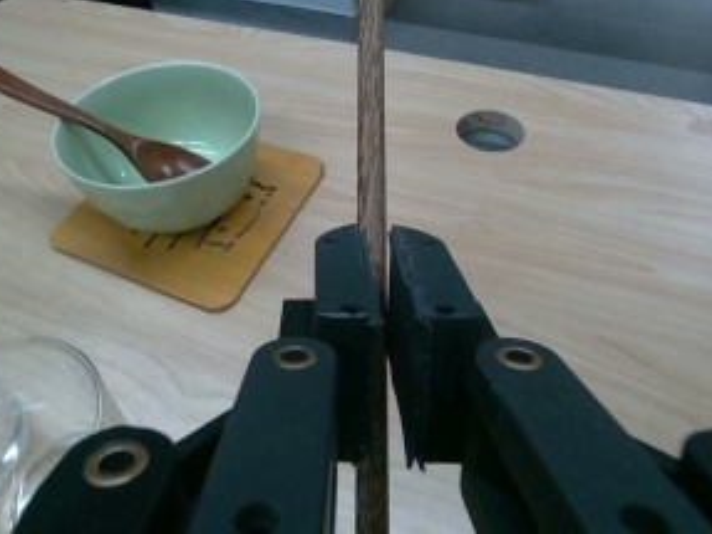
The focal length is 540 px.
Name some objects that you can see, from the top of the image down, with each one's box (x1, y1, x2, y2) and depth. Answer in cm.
- light green bowl: [52, 62, 260, 233]; 36.2 cm
- wooden coaster: [50, 144, 323, 310]; 32.3 cm

